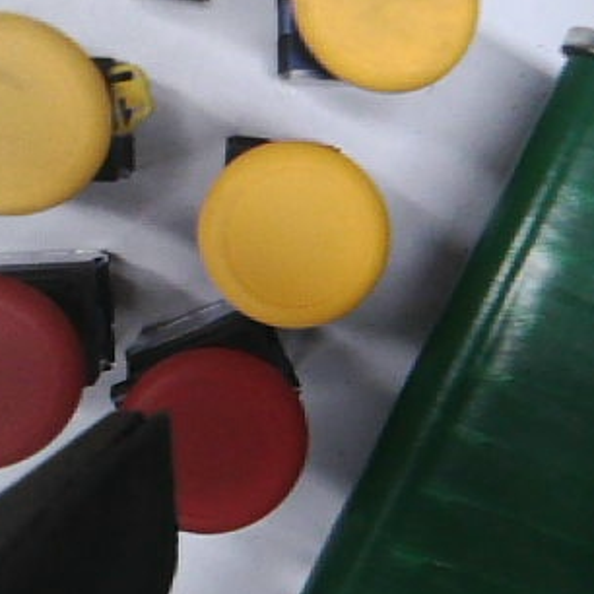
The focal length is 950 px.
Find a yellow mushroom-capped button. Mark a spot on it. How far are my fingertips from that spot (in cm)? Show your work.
Where the fingertips would meet: pixel (434, 526), depth ≈ 11.6 cm
Yellow mushroom-capped button: pixel (292, 216), depth ≈ 19.5 cm
Forward = object depth - fingertip depth = 19.5 - 11.6 = 7.9 cm
Right of the fingertips ≈ -2.9 cm
Down from the fingertips ≈ -4.1 cm
Total distance = sqrt(forward^2 + right^2 + down^2) = sqrt(7.9^2 + (-2.9)^2 + (-4.1)^2) = 9.4 cm
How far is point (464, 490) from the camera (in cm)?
21.3
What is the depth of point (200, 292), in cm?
26.3
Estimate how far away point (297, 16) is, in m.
0.192
